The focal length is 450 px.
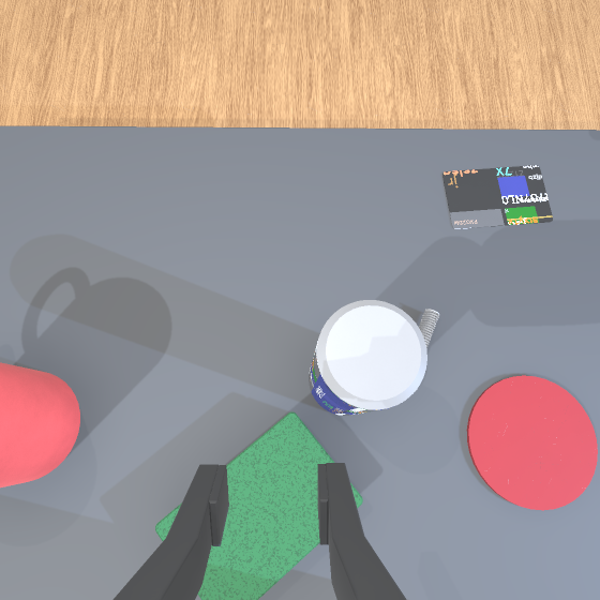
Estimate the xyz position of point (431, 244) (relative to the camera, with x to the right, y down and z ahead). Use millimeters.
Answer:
(108, -46, 370)

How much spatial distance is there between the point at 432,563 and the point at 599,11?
59.05 inches

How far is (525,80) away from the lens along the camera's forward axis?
114.6 centimetres

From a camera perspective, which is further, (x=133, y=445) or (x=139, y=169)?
(x=139, y=169)

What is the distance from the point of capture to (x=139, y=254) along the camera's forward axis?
36.5 centimetres

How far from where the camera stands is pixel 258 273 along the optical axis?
0.36 m

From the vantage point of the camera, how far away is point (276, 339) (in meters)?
0.35

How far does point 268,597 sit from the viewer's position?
301 millimetres

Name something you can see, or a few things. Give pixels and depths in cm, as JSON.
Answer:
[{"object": "coaster", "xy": [531, 443], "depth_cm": 32.5}, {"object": "sponge", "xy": [266, 513], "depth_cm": 28.8}, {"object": "card", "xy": [496, 197], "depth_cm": 38.2}, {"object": "can", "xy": [366, 359], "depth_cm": 21.0}]

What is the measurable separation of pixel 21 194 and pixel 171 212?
128 millimetres

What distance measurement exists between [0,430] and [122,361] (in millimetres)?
107

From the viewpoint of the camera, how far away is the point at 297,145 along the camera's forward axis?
0.39m

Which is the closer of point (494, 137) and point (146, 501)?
point (146, 501)

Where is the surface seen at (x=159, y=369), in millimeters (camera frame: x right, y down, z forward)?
(-107, 52, 340)

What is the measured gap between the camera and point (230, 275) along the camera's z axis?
361mm

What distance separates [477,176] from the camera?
387 mm

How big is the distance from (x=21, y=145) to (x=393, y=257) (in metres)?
0.34
